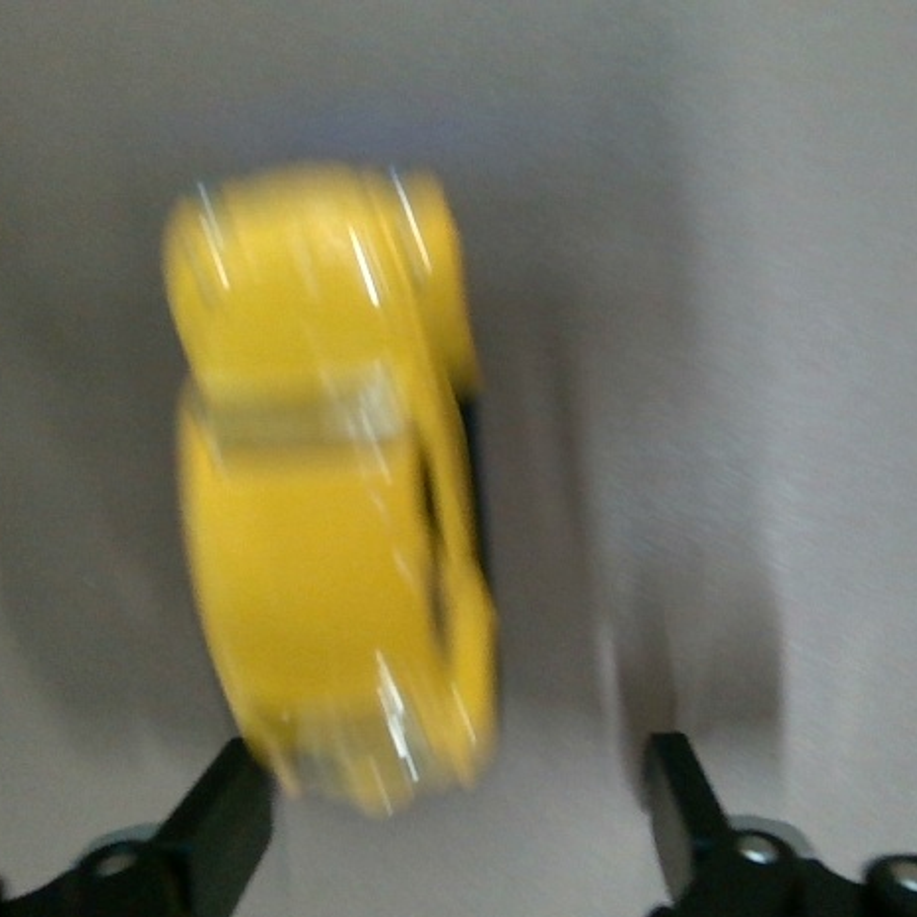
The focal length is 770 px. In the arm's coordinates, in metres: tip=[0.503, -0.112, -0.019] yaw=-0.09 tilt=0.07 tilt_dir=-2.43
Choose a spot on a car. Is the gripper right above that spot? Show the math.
Car: pixel (316, 294)
Where the gripper would land: (461, 754)
Offset right in the image ≈ -0.012 m
Offset up in the image ≈ 0.093 m
Image right, in the arm's axes = (cos(yaw), sin(yaw)) = (cos(-0.09), sin(-0.09)) = (0.996, -0.090)
Image up, in the arm's axes = (-sin(yaw), cos(yaw)) = (0.090, 0.996)
Move = offset right × image right + offset up × image up = -0.012 × (0.996, -0.090) + 0.093 × (0.090, 0.996) = (-0.004, 0.094) m
Target = tip + move = (0.503, -0.112) + (-0.004, 0.094) = (0.499, -0.018) m
Length of the move = √((-0.004)² + 0.094²) = 0.094 m
Lined up (within 0.02 m)? 0.094 ≥ 0.02, so no
